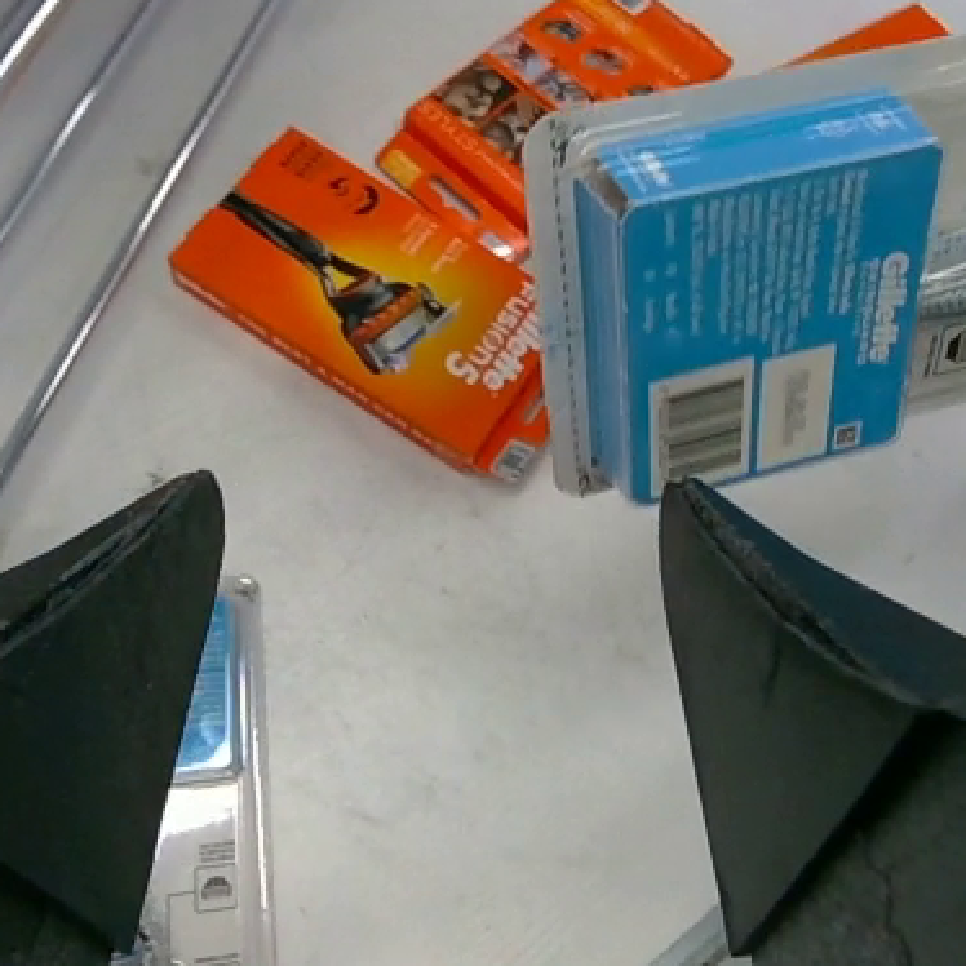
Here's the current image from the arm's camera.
is the end blue box at [750, 246] left or right of the orange pack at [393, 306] in this picture?
right
versus the orange pack, is the end blue box at [750, 246] farther or closer in camera depth?
closer
